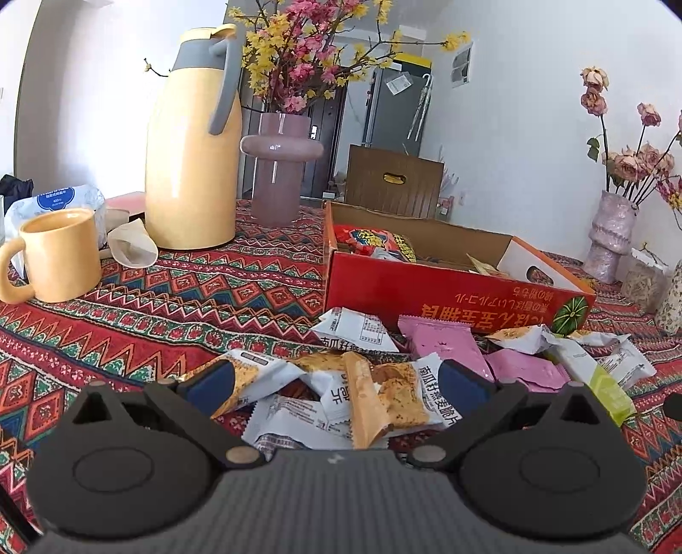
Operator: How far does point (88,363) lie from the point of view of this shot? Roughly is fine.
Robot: In camera coordinates, point (88,363) has a depth of 18 cm.
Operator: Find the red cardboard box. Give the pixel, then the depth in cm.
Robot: (426,294), 27 cm
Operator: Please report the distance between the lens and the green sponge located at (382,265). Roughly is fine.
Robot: I'd need a view that shows the green sponge, and this one doesn't.
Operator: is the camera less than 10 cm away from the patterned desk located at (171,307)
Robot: No.
